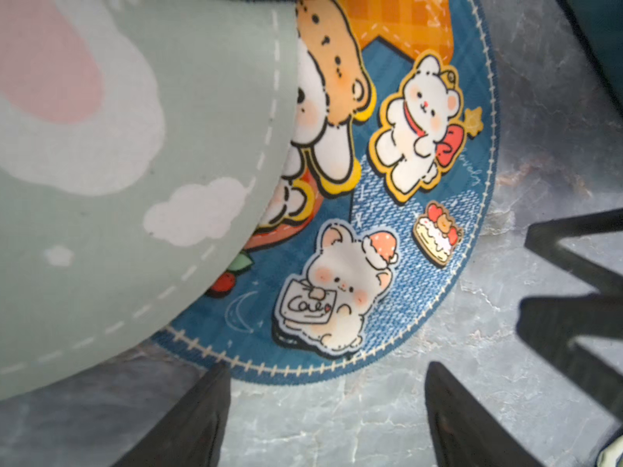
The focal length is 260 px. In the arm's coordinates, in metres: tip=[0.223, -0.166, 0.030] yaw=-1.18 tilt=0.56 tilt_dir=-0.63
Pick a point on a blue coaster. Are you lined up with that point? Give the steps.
Blue coaster: at (409, 251)
Where the gripper would land: (300, 352)
Gap right in the picture ≈ 0.056 m
Gap up in the picture ≈ 0.034 m
Picture right, in the arm's axes = (cos(yaw), sin(yaw)) = (cos(-1.18), sin(-1.18)) = (0.381, -0.925)
Picture up, in the arm's axes = (-sin(yaw), cos(yaw)) = (0.925, 0.381)
Move = gap right * picture right + gap up * picture up = 0.056 * (0.381, -0.925) + 0.034 * (0.925, 0.381) = (0.053, -0.039) m
Goal = tip + move = (0.223, -0.166) + (0.053, -0.039) = (0.276, -0.205) m
Distance to move = sqrt(0.053^2 + (-0.039)^2) = 0.066 m
Lined up (within 0.02 m)? 0.066 >= 0.02, so no
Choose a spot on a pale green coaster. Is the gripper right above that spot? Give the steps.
Pale green coaster: at (106, 243)
Where the gripper would land: (300, 352)
Gap right in the picture ≈ -0.058 m
Gap up in the picture ≈ 0.050 m
Picture right, in the arm's axes = (cos(yaw), sin(yaw)) = (cos(-1.18), sin(-1.18)) = (0.381, -0.925)
Picture up, in the arm's axes = (-sin(yaw), cos(yaw)) = (0.925, 0.381)
Move = gap right * picture right + gap up * picture up = -0.058 * (0.381, -0.925) + 0.050 * (0.925, 0.381) = (0.024, 0.073) m
Goal = tip + move = (0.223, -0.166) + (0.024, 0.073) = (0.247, -0.093) m
Distance to move = sqrt(0.024^2 + 0.073^2) = 0.077 m
Lined up (within 0.02 m)? 0.077 >= 0.02, so no
